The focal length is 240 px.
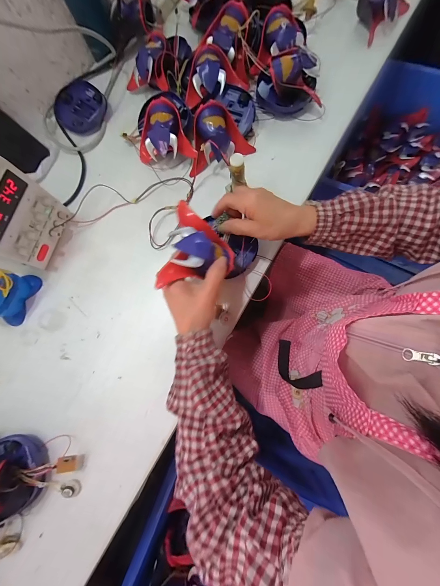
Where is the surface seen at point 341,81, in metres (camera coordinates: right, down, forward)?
(0.250, -0.436, 0.493)

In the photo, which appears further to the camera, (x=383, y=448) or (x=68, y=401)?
(x=68, y=401)

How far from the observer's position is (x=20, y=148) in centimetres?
45.3

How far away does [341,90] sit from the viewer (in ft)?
1.666

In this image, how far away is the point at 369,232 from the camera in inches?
12.43

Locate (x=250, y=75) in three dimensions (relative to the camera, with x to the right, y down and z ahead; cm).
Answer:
(6.0, -43.2, 47.4)

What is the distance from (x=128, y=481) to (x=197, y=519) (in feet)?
0.582

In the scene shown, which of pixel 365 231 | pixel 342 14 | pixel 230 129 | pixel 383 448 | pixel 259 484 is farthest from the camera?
pixel 342 14

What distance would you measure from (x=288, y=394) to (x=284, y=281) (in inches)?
9.78

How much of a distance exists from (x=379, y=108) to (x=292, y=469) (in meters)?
0.997

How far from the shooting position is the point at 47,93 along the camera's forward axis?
50.9 cm

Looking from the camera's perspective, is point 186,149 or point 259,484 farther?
point 186,149

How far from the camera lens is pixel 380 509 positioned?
0.154 metres

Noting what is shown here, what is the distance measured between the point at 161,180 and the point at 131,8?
15.89 inches

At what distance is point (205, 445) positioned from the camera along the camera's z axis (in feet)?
0.840

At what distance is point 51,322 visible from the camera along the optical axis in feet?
1.404

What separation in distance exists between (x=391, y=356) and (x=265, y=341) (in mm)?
341

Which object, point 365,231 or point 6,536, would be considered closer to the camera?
point 365,231

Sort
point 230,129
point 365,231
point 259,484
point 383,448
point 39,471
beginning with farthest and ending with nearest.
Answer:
1. point 230,129
2. point 39,471
3. point 365,231
4. point 259,484
5. point 383,448

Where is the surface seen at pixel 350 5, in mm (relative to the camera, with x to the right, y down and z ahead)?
(283, -625, 518)

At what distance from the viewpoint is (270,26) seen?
1.451ft

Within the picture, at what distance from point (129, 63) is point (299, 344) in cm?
74.2

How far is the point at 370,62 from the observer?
1.534 feet
